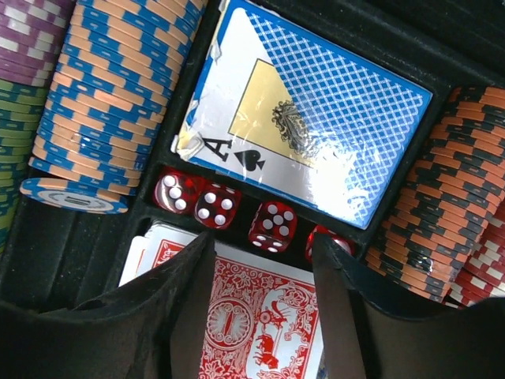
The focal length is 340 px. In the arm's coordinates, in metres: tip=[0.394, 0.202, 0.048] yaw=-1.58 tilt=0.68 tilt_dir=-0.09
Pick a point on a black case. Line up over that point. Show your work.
Black case: pixel (450, 43)
Where the gripper would land: (265, 238)
Offset right in the picture ≈ 0.065 m
Offset up in the picture ≈ 0.079 m
Picture right, in the arm's axes = (cos(yaw), sin(yaw)) = (cos(-1.58), sin(-1.58)) = (-0.009, -1.000)
Picture up, in the arm's axes = (-sin(yaw), cos(yaw)) = (1.000, -0.009)
Move = offset right · picture right + offset up · picture up = 0.065 · (-0.009, -1.000) + 0.079 · (1.000, -0.009) = (0.078, -0.066) m
Target = tip + move = (0.394, 0.202) + (0.078, -0.066) = (0.472, 0.136) m
Distance to move = √(0.078² + (-0.066)²) = 0.102 m
Lined up before moving (within 0.02 m)? 0.102 ≥ 0.02, so no
